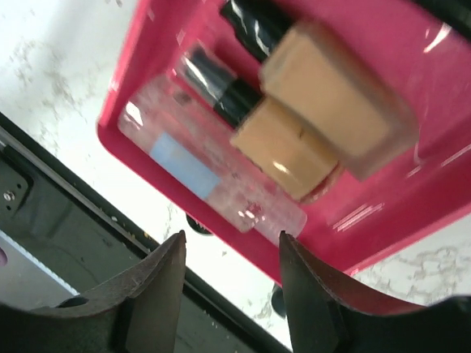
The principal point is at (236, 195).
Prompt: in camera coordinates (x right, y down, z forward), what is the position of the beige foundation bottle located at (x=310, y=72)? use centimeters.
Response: (3.2, -5.2, 13.4)

